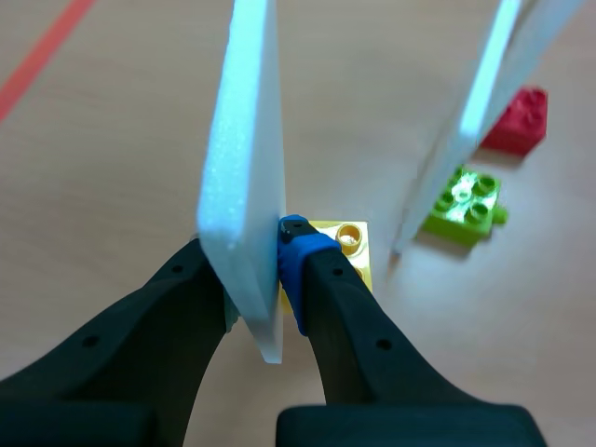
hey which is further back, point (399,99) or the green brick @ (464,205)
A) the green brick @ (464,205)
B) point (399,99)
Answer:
B) point (399,99)
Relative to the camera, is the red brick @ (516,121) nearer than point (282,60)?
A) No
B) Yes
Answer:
B) Yes
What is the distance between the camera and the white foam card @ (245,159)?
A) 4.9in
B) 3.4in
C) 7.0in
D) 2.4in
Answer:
D) 2.4in
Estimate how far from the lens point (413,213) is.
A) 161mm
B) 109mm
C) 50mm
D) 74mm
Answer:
A) 161mm
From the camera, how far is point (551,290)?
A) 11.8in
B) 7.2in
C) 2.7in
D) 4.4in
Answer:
B) 7.2in
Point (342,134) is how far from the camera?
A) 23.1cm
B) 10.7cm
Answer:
A) 23.1cm
